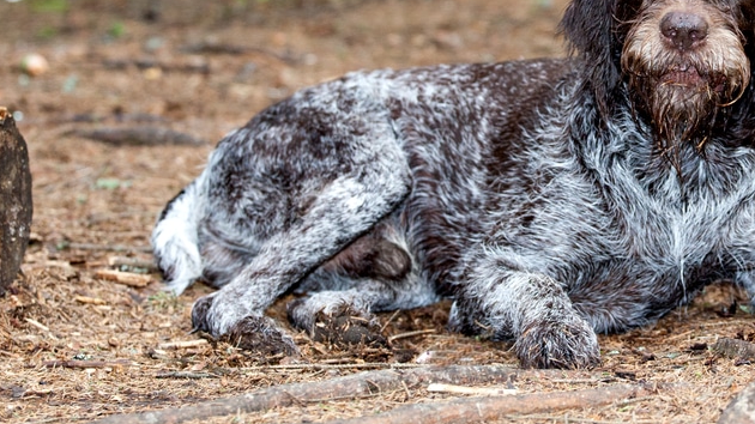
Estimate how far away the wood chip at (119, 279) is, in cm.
514.1
